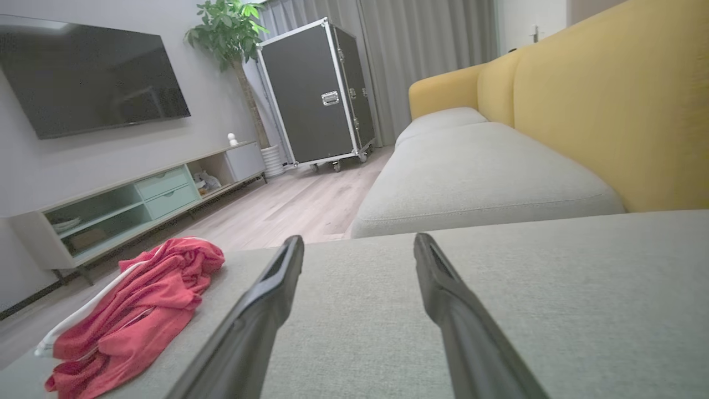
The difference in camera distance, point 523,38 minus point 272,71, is -0.5 m.
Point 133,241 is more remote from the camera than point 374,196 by 1.4 m.
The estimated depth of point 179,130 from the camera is 2.6 m.
